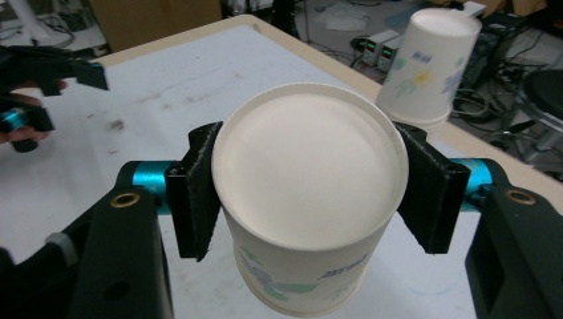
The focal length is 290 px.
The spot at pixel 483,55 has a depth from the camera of 139 centimeters.
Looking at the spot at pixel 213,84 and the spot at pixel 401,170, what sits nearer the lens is the spot at pixel 401,170.
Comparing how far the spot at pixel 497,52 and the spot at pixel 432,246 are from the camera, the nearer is the spot at pixel 432,246.
